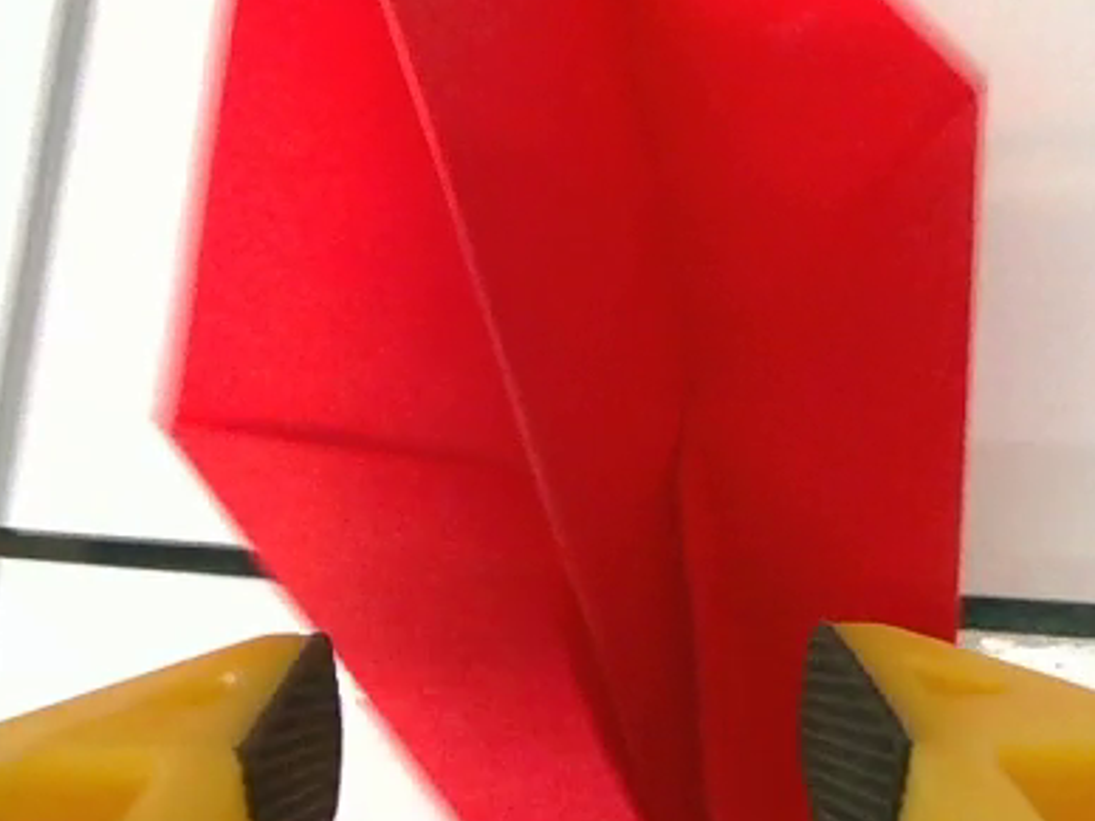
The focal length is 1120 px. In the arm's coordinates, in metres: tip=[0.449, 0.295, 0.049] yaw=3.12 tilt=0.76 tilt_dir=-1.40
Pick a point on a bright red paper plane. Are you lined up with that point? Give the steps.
Bright red paper plane: pixel (656, 497)
Where the gripper would land if lowered straight down: (625, 661)
Error right in the picture ≈ 0.005 m
Error up in the picture ≈ 0.019 m
Picture right, in the arm's axes = (cos(yaw), sin(yaw)) = (cos(3.12), sin(3.12)) = (-1.000, 0.022)
Picture up, in the arm's axes = (-sin(yaw), cos(yaw)) = (-0.022, -1.000)
Move = error right * picture right + error up * picture up = 0.005 * (-1.000, 0.022) + 0.019 * (-0.022, -1.000) = (-0.005, -0.019) m
Target = tip + move = (0.449, 0.295) + (-0.005, -0.019) = (0.444, 0.276) m
Length of the move = sqrt((-0.005)^2 + (-0.019)^2) = 0.01965 m
Lined up (within 0.02 m)? 0.01965 < 0.02, so yes
